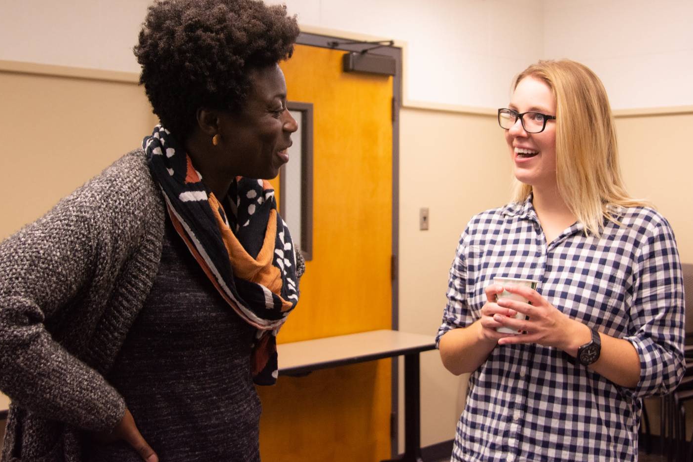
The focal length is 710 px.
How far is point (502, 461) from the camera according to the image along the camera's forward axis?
134cm

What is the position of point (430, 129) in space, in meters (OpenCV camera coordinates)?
(0.46, -0.56, 3.93)

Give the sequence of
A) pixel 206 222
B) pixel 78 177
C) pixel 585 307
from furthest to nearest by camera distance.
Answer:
pixel 78 177 → pixel 585 307 → pixel 206 222

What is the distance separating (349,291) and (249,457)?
2.36 metres

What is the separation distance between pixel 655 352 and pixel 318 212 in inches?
88.3

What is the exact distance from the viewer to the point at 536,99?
1.41 metres

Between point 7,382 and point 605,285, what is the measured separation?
3.28 ft

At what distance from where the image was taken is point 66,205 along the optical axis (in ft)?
3.15

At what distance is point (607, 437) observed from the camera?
130 cm

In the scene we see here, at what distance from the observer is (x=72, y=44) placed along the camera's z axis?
8.80ft

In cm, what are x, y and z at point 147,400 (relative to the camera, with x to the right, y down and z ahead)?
(-30, 25, 108)

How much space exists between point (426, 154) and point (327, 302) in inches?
40.8

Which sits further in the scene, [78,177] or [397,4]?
[397,4]

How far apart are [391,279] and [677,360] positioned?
2479 millimetres

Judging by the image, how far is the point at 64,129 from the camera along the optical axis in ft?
8.77

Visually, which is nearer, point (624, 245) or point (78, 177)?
point (624, 245)

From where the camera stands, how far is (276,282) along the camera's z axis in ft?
4.01

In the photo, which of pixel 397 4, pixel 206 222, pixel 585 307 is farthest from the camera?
pixel 397 4

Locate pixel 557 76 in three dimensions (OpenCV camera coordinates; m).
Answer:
(0.41, -0.30, 1.40)

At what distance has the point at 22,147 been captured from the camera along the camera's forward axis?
2.59m

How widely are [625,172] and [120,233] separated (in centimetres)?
385

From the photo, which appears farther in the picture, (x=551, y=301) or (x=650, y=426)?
(x=650, y=426)

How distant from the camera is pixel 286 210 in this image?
3.28 meters
